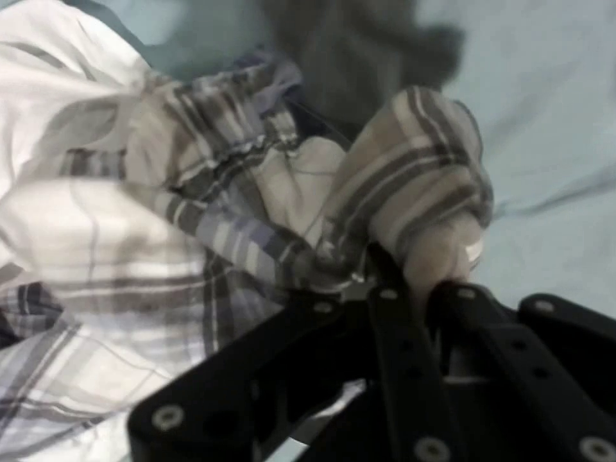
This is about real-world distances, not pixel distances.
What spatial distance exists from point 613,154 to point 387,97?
15.9cm

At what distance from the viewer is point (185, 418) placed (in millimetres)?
85

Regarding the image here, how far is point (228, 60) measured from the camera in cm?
28.3

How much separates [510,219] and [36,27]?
317mm

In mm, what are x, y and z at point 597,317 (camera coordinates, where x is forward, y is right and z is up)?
(115, 72, -21)

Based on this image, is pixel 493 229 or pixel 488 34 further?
pixel 493 229

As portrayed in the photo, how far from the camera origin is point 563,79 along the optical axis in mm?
287

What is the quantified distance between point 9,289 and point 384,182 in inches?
11.33

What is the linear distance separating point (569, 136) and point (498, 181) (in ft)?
0.168

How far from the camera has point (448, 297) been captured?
0.128 m

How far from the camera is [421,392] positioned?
0.271ft

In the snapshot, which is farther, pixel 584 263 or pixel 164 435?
pixel 584 263

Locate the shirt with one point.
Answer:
[136,270]

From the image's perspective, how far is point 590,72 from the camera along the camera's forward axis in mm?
285

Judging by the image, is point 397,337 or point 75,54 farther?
point 75,54

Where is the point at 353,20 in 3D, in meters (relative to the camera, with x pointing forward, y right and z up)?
(0.273, 0.026, 0.122)

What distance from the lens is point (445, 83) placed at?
0.290 m

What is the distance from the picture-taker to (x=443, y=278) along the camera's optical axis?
0.455 feet
